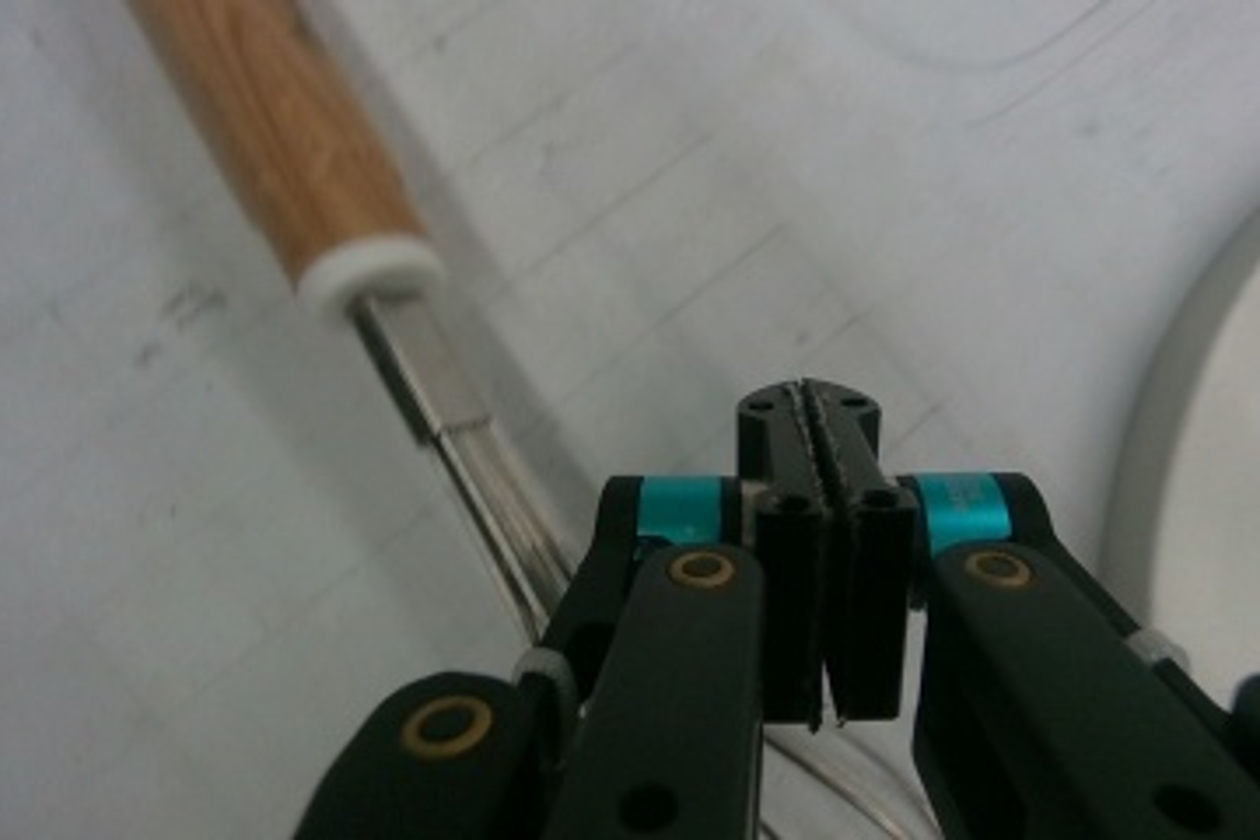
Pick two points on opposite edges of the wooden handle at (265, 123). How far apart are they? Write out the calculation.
True size: about 2.2 cm
Opposite edges: (216, 152), (344, 80)
Size in pixels = sqrt((344 - 216)^2 + (152 - 80)^2) = 147 px
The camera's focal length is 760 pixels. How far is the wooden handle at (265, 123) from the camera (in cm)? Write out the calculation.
Distance from the camera = focal length * true size / size in pixels = 760 * 2.2 / 147 = 11.4 cm
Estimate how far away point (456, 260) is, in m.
0.120
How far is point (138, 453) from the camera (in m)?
0.112
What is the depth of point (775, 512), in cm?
7.5
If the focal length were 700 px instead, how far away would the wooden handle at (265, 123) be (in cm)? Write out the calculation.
Distance from the camera = focal length * true size / size in pixels = 700 * 2.2 / 147 = 10.5 cm
